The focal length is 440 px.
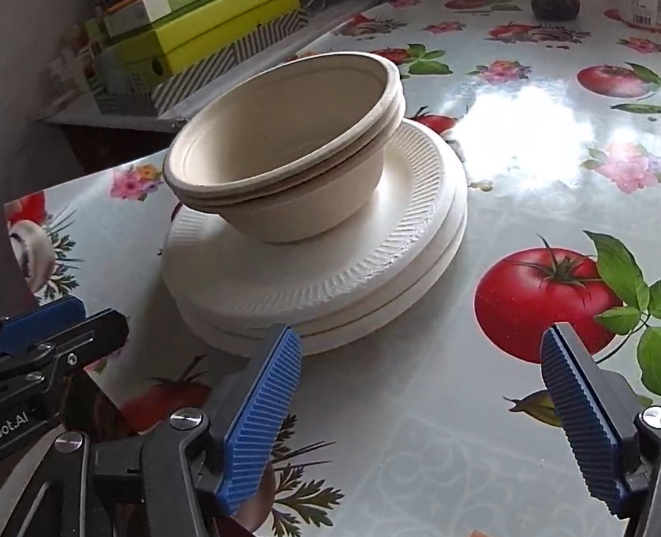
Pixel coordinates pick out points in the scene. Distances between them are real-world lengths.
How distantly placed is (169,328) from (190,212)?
3.09 inches

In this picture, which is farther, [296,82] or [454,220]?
[296,82]

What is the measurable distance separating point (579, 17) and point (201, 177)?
514mm

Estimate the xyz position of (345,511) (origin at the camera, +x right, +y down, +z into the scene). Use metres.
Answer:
(0.001, 0.091, 0.145)

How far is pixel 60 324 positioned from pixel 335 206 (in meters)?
0.161

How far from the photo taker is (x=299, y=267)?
0.219 meters

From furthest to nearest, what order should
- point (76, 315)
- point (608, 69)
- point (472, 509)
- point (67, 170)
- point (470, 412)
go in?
point (67, 170) → point (608, 69) → point (76, 315) → point (470, 412) → point (472, 509)

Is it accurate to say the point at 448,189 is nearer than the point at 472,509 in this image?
No

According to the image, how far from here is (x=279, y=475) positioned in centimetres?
16.2

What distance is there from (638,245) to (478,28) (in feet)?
1.277

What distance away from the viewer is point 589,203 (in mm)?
210

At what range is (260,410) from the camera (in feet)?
0.309

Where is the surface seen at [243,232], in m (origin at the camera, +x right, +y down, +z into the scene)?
(-0.047, -0.018, 0.228)

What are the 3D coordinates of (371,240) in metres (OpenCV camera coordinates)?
(0.020, -0.014, 0.212)

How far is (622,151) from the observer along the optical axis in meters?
0.229

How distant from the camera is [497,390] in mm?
160

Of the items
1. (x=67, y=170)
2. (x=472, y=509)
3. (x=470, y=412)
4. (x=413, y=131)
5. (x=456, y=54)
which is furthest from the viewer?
(x=67, y=170)

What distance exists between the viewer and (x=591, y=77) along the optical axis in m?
0.306

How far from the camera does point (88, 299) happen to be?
283 mm

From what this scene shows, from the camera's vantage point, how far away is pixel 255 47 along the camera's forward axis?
59.8 centimetres

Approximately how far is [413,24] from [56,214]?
48.6cm

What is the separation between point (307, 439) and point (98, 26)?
3.195 ft

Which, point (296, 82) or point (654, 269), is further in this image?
point (296, 82)
